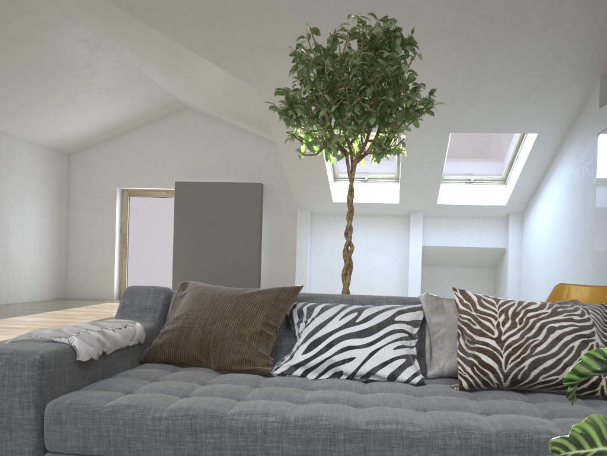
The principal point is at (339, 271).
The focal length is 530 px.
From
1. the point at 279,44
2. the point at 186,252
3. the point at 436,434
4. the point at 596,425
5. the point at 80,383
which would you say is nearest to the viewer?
the point at 596,425

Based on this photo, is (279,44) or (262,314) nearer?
(262,314)

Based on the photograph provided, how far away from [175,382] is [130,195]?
9.42 m

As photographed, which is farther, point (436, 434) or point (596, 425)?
point (436, 434)

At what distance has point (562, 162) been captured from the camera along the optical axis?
6519 mm

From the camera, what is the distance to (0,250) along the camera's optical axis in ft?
27.8

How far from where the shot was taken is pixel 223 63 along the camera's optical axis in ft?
18.5

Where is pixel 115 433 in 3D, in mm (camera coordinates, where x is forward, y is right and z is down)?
(1429, -610, 439)

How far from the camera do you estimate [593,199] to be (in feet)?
18.1

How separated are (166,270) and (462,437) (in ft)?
31.5

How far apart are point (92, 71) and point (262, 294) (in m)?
7.12

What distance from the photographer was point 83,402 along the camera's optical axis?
57.3 inches

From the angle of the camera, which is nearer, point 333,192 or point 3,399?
point 3,399

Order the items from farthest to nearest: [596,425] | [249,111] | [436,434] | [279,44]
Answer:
[249,111], [279,44], [436,434], [596,425]

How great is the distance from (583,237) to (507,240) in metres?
2.74

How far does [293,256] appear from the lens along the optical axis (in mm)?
9724

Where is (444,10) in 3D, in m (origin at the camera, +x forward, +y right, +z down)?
(4.81, 0.95, -2.39)

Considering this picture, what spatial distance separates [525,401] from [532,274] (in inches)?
253

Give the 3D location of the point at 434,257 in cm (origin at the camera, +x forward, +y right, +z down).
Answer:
(910, 163, -24)

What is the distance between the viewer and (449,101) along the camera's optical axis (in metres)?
5.96

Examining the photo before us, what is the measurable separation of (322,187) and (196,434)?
22.3 feet

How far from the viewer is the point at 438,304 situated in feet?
6.67

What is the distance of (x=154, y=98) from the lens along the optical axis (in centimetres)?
909
